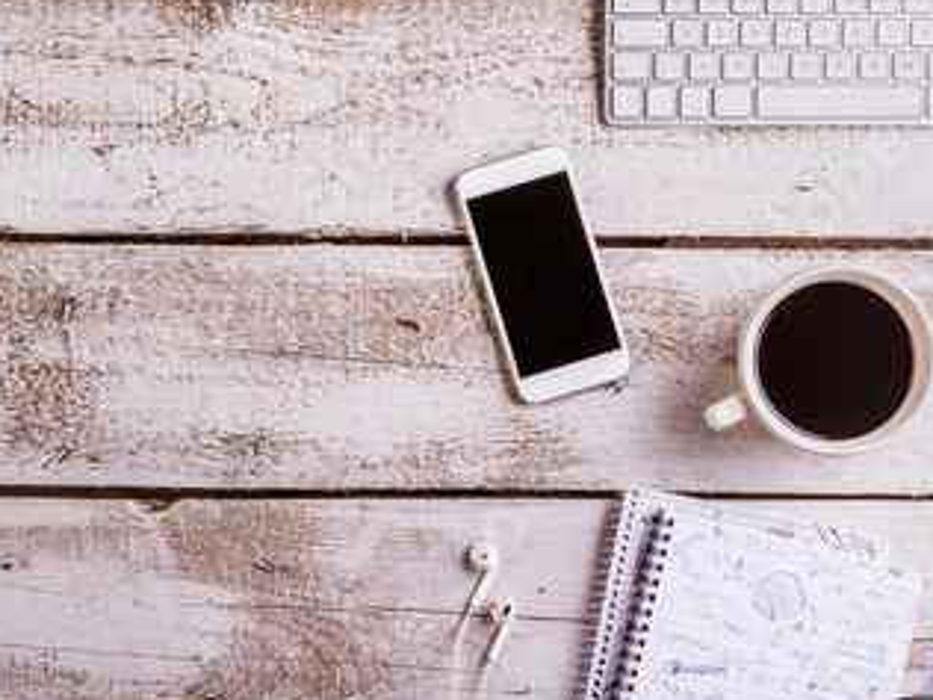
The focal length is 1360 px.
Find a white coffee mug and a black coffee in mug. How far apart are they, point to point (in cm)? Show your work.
White coffee mug: pixel (757, 347), depth: about 72.4 cm
Black coffee in mug: pixel (837, 358), depth: about 72.1 cm
Gap in the image plane: about 4.2 cm
Depth gap = 72.4 - 72.1 = 0.3 cm
Distance = sqrt(gap in the image plane^2 + depth gap^2) = sqrt(4.2^2 + 0.3^2) = 4.2 cm
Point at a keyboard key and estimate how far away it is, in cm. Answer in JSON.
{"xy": [839, 101], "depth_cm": 75.2}
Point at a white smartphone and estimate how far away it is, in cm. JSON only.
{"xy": [541, 276], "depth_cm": 75.3}
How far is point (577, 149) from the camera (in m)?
0.761
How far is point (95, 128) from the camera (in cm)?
76.7
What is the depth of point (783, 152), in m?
0.761
